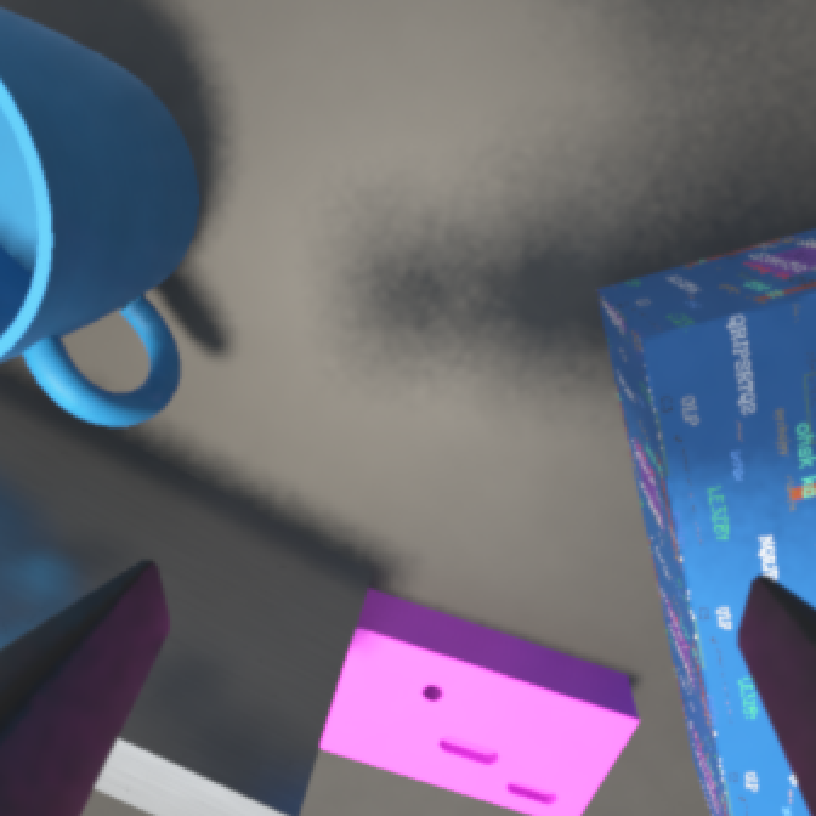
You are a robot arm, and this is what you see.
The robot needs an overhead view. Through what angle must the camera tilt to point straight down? 20°
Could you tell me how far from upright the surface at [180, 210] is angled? 6°
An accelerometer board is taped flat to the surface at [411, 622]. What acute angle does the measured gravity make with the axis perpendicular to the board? 90°
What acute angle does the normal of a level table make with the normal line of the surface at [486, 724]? 0°
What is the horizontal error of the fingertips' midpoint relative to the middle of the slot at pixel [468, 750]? 6.4 inches
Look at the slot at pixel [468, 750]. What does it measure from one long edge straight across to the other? 0.4 inches
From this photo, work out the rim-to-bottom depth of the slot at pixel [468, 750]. 0.2 inches
